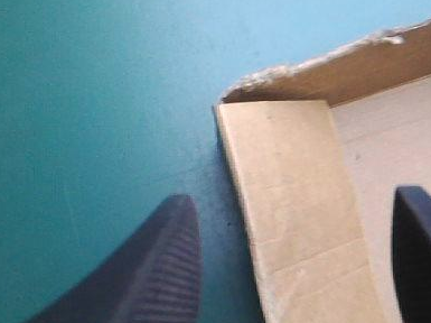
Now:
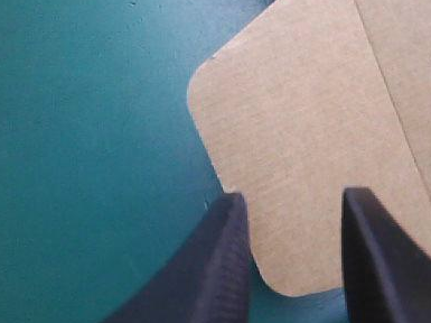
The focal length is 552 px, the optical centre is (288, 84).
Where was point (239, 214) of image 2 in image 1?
on the gripper
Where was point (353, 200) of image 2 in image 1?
on the gripper
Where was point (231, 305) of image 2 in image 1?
on the gripper
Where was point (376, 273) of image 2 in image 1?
on the gripper
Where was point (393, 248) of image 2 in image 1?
on the gripper
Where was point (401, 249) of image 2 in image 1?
on the gripper
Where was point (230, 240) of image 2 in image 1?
on the gripper
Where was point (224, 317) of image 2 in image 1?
on the gripper
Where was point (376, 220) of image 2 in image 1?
on the gripper
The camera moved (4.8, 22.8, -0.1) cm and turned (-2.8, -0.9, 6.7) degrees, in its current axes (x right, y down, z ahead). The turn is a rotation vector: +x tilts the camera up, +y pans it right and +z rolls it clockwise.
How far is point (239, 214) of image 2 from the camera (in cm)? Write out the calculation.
Same point in image 1: it moves with the camera, so can't triangulate
Depth ≈ 10.8 cm
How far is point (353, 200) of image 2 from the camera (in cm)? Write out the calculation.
Same point in image 1: it moves with the camera, so can't triangulate
Depth ≈ 10.9 cm
